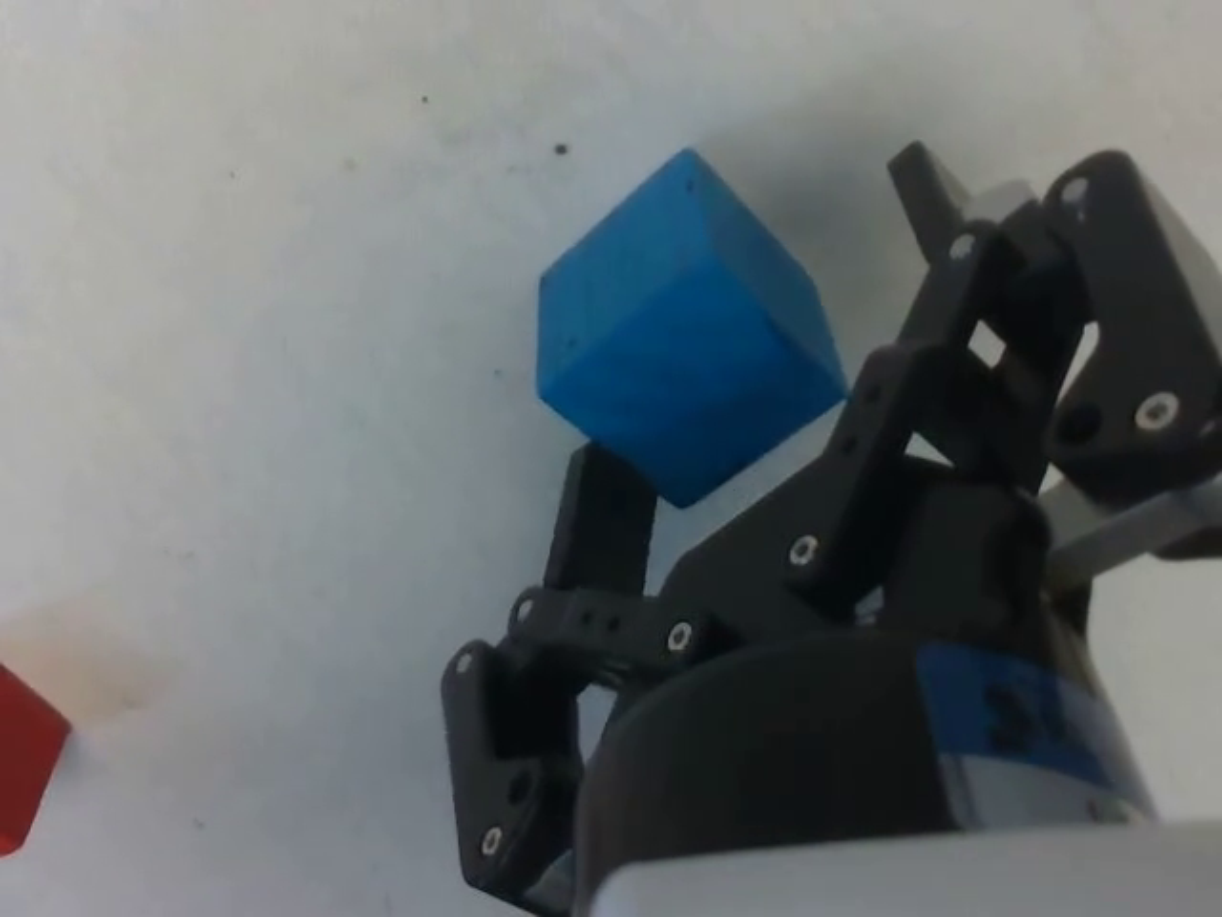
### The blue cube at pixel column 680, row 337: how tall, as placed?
About 6.0 cm

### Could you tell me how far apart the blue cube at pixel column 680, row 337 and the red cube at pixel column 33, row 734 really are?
About 27.0 cm

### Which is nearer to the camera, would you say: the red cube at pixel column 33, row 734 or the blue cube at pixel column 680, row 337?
The blue cube

